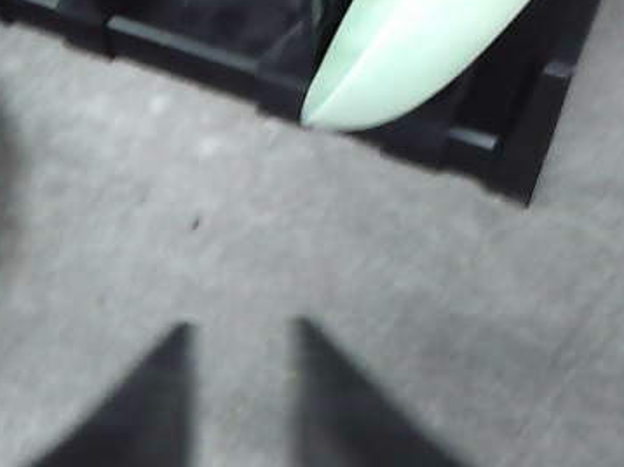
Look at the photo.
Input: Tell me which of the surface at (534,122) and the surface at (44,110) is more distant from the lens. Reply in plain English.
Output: Checking the surface at (534,122) against the surface at (44,110), the farther from the camera turns out to be the surface at (44,110).
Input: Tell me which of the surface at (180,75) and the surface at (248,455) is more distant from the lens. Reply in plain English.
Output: Checking the surface at (180,75) against the surface at (248,455), the farther from the camera turns out to be the surface at (180,75).
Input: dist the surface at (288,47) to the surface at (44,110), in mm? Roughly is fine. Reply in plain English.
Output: The surface at (288,47) and the surface at (44,110) sit about 108 millimetres from each other.
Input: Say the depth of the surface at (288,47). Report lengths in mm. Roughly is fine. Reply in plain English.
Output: In this image, the depth of the surface at (288,47) is roughly 291 millimetres.
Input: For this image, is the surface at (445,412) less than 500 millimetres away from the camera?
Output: Yes
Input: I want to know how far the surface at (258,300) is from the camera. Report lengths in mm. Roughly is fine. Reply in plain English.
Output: In camera coordinates, the surface at (258,300) has a depth of 277 millimetres.
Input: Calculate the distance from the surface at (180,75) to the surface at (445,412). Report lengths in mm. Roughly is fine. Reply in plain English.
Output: The straight-line distance between the surface at (180,75) and the surface at (445,412) is 163 millimetres.
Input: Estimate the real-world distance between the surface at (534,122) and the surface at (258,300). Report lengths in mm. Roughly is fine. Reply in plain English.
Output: The segment joining the surface at (534,122) and the surface at (258,300) has a length of 108 millimetres.
